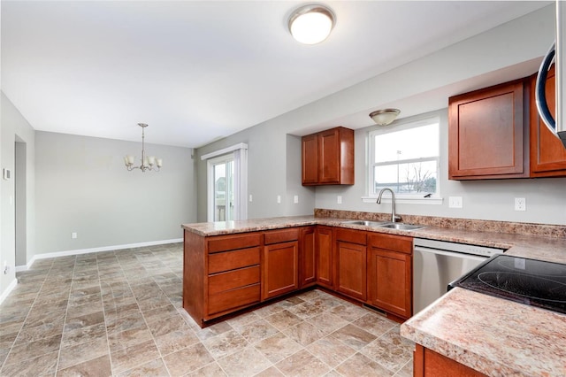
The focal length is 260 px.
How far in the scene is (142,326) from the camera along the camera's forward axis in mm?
2406

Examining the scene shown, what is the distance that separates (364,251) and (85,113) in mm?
4381

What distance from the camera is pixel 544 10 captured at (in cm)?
171

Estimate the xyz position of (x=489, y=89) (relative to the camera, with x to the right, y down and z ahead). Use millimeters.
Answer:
(1718, -820, 2160)

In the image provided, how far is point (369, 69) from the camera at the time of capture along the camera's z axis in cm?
255

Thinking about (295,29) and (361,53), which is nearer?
(295,29)

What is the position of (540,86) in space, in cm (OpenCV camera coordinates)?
(71, -28, 71)

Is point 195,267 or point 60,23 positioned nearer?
point 60,23

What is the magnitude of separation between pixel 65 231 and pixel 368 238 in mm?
5757

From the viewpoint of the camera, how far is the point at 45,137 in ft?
16.3

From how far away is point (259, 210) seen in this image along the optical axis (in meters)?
4.42

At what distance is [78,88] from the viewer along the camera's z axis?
2967 mm

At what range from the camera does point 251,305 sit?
106 inches

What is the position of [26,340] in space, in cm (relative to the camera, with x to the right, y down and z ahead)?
(-216, 128, 219)

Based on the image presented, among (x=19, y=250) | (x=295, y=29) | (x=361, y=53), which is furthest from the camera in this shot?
(x=19, y=250)

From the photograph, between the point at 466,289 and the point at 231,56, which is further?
the point at 231,56

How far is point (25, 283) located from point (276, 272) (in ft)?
11.6

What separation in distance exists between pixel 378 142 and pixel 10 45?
378 cm

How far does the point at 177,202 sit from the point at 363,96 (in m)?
5.27

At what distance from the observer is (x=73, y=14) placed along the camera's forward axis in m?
1.77

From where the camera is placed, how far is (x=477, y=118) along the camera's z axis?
7.30 ft

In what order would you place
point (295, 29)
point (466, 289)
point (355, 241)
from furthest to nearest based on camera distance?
point (355, 241), point (295, 29), point (466, 289)

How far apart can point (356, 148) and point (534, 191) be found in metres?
1.87
